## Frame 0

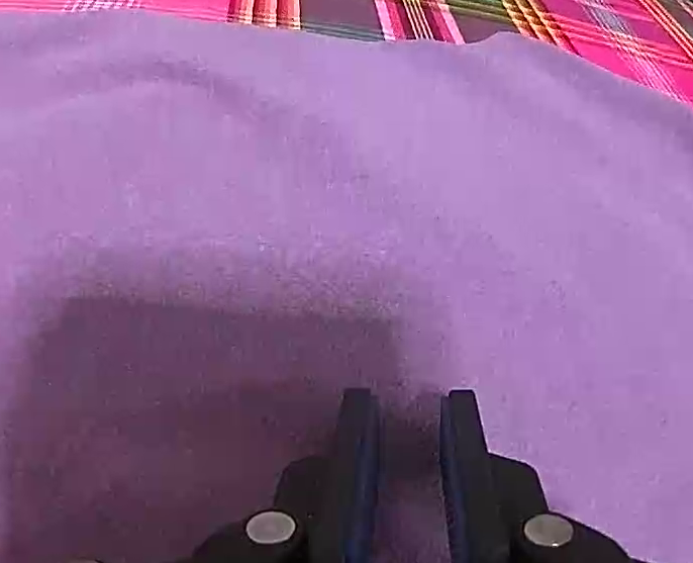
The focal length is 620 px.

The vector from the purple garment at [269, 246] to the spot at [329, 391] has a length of 39 mm.
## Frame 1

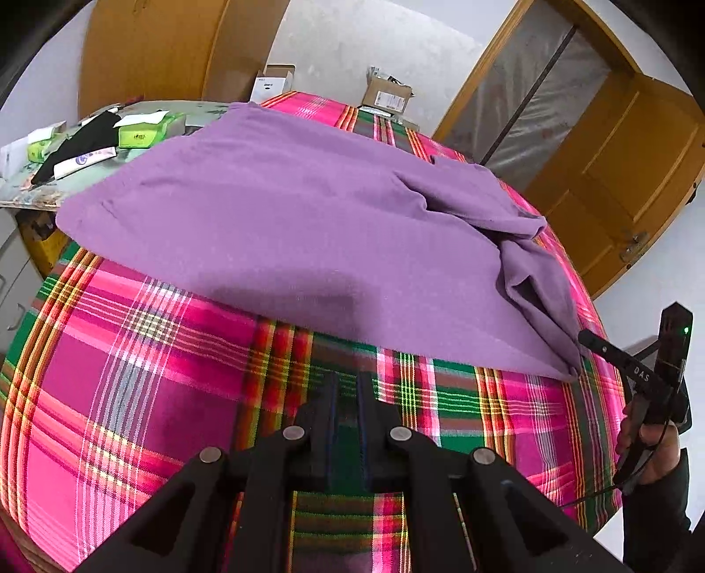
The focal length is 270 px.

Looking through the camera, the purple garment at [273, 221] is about 163 mm away.
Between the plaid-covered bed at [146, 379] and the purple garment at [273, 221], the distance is 120 mm.
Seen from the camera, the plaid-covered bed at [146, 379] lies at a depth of 95 mm.
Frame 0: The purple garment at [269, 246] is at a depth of 148 mm.
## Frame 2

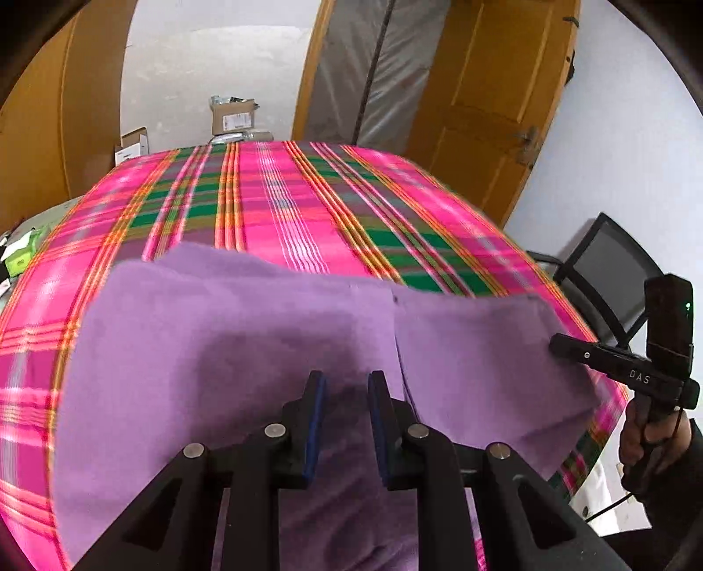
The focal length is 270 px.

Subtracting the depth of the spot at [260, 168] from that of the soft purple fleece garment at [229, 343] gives -258 mm.
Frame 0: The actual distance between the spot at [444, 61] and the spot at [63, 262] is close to 151 mm.
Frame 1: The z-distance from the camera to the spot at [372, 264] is 174 mm.
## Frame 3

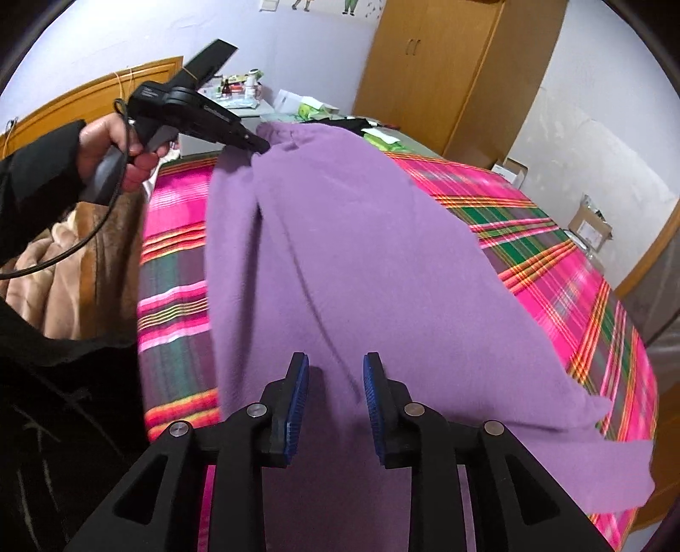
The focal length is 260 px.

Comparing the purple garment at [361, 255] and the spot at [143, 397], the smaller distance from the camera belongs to the spot at [143, 397].
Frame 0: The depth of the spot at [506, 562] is 73 mm.
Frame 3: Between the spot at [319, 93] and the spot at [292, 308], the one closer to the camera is the spot at [292, 308].
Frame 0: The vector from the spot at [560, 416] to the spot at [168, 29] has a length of 166 mm.
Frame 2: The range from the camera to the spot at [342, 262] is 245 mm.
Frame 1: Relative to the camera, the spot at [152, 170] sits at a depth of 149 mm.
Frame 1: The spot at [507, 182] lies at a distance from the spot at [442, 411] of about 1935 mm.
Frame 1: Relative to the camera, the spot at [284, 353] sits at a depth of 131 mm.
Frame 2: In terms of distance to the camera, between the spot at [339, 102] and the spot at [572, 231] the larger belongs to the spot at [339, 102].
